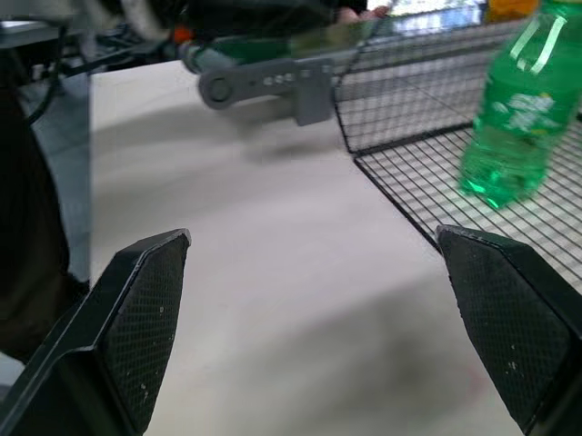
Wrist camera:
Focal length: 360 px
Ranking the spot at pixel (x=436, y=162) and the spot at pixel (x=494, y=193) by depth, the farther comes out as the spot at pixel (x=436, y=162).
The range from the camera to the spot at pixel (x=371, y=399) is 7 inches.
Measured point to point, the spot at pixel (x=305, y=137) and the spot at pixel (x=444, y=133) are 6 inches apart.
The camera sees the spot at pixel (x=305, y=137) at a depth of 15 inches.
The spot at pixel (x=444, y=133) has a depth from the camera of 15 inches.
